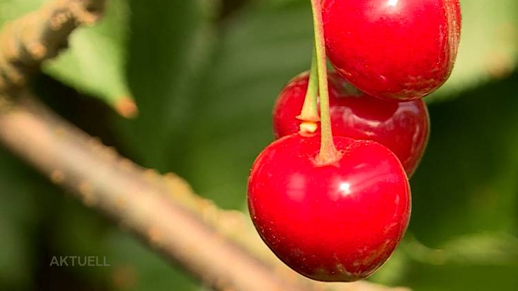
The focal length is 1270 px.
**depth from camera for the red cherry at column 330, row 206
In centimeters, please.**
It's roughly 17.5 centimeters from the lens.

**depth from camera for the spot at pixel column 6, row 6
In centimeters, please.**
It's roughly 25.8 centimeters from the lens.

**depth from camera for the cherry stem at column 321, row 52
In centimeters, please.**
It's roughly 17.6 centimeters from the lens.

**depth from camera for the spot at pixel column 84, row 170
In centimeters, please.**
It's roughly 26.3 centimeters from the lens.

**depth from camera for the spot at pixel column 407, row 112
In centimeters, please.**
It's roughly 19.7 centimeters from the lens.

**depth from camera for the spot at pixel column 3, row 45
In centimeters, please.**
It's roughly 24.4 centimeters from the lens.

